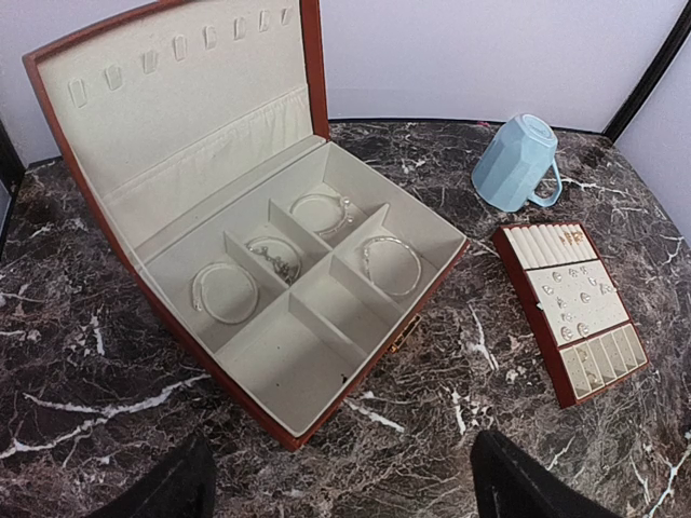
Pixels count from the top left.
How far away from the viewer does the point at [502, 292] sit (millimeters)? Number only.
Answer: 371
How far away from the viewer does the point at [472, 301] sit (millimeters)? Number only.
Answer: 357
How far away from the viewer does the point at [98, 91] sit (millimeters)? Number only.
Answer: 182
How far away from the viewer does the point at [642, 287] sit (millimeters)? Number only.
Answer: 422
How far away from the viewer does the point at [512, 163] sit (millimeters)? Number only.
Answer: 390
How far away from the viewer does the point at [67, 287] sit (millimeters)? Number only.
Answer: 290
